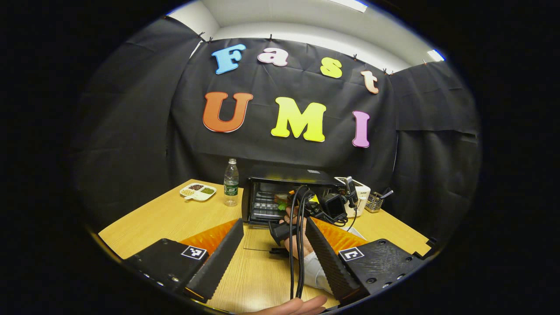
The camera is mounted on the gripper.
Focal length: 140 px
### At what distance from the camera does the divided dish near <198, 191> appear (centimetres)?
52.0

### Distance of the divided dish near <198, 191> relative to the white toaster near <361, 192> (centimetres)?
66.7

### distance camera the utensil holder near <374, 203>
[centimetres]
50.9

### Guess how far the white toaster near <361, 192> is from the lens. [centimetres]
45.6

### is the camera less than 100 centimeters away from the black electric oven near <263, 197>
yep

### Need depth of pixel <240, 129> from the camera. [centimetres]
75.0

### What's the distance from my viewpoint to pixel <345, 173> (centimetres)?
83.4

